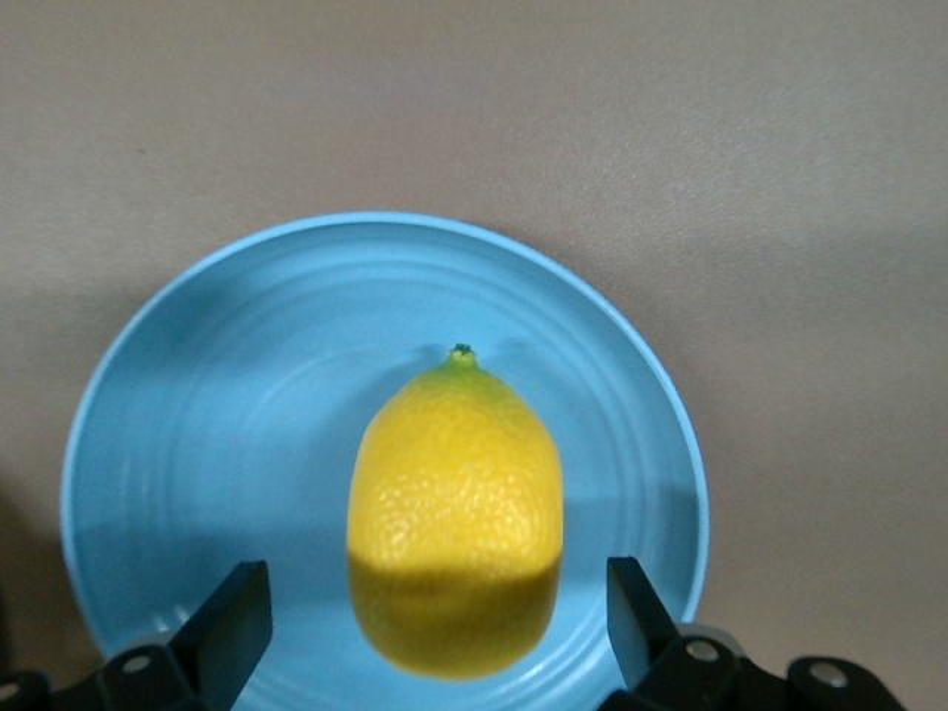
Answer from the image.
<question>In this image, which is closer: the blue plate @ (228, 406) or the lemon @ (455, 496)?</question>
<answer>the lemon</answer>
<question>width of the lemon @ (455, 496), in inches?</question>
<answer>2.1 in</answer>
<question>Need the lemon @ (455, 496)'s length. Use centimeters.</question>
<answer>8.5 cm</answer>
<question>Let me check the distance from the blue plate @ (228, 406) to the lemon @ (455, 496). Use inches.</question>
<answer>3.6 in</answer>
